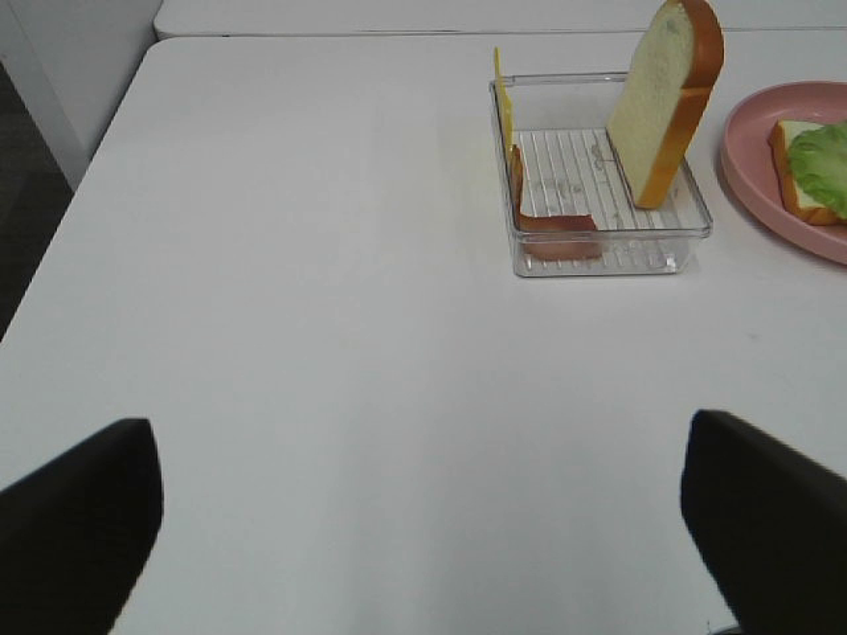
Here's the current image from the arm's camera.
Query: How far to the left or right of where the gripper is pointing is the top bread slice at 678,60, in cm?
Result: right: 18.0
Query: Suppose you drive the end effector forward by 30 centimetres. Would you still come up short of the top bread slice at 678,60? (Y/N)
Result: Y
